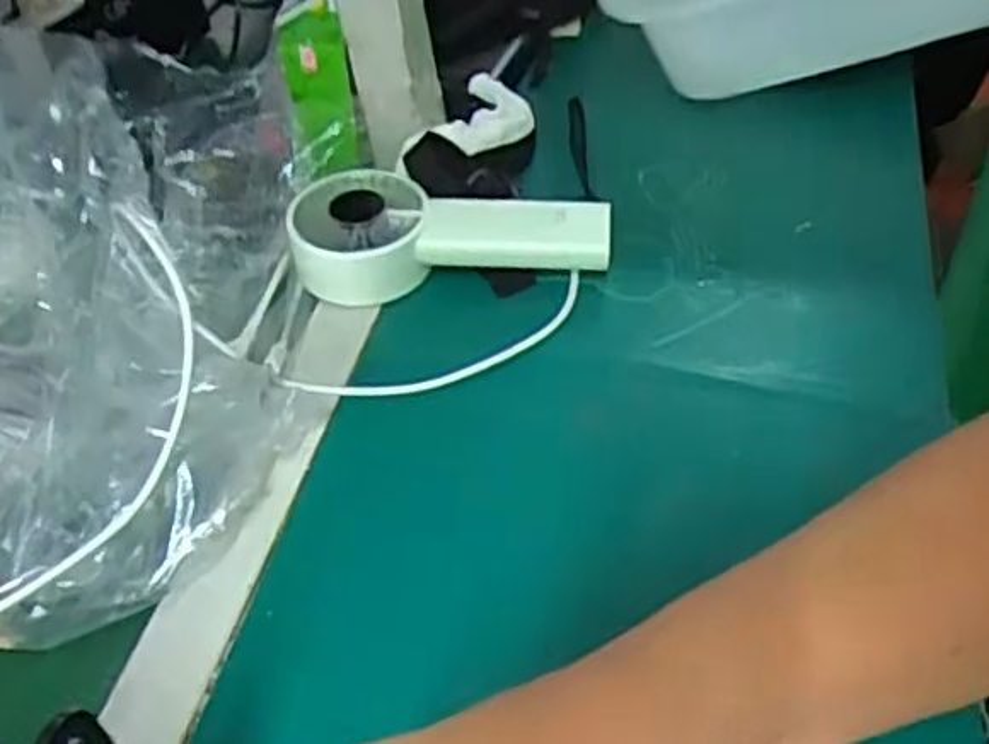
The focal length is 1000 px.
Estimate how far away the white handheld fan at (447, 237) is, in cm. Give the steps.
Opposite edges: (288, 237), (611, 237)
Actual span: about 18.4 cm
Span in the image = 611 - 288 = 323 px
Distance = focal length * actual span / span in the image = 1000 * 18.4 / 323 = 57.0 cm
